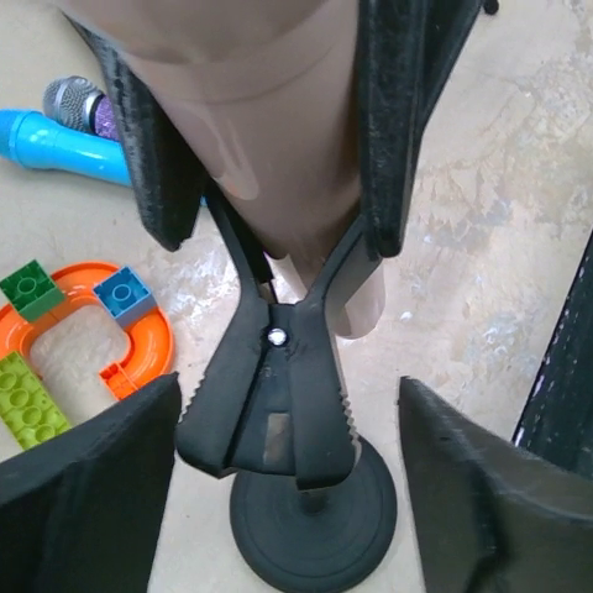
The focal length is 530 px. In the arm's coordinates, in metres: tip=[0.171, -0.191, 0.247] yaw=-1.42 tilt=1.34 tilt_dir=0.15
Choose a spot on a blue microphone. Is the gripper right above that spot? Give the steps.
Blue microphone: pixel (26, 136)
Where the gripper would land: (288, 388)
Error right in the image ≈ -0.230 m
Error up in the image ≈ 0.279 m
Image right, in the arm's axes = (cos(yaw), sin(yaw)) = (cos(-1.42), sin(-1.42)) = (0.150, -0.989)
Image up, in the arm's axes = (-sin(yaw), cos(yaw)) = (0.989, 0.150)
Move = error right × image right + error up × image up = -0.230 × (0.150, -0.989) + 0.279 × (0.989, 0.150) = (0.241, 0.269) m
Target = tip + move = (0.171, -0.191) + (0.241, 0.269) = (0.412, 0.078) m
Length of the move = √(0.241² + 0.269²) = 0.361 m
Lined up (within 0.02 m)? 0.361 ≥ 0.02, so no
